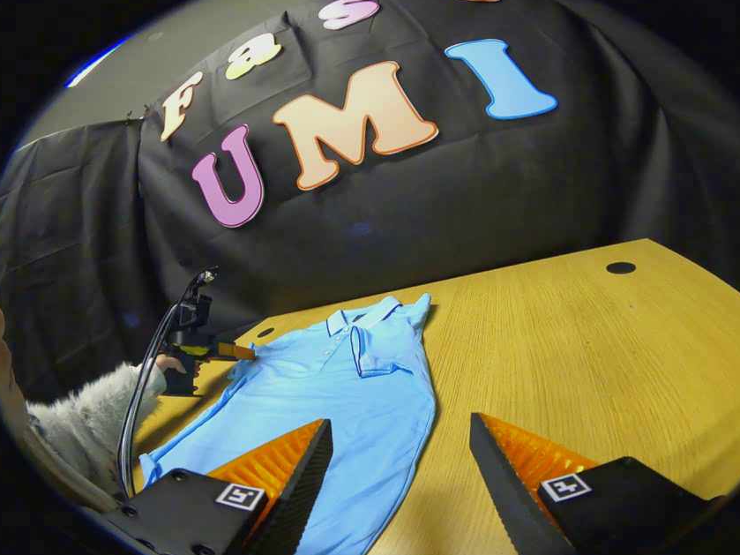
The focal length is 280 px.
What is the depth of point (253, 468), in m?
0.084
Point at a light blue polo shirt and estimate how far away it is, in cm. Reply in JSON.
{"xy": [340, 371], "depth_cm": 39.8}
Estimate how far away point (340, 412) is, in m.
0.302
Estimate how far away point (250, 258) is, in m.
0.778
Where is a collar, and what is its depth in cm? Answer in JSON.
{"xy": [375, 311], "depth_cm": 57.5}
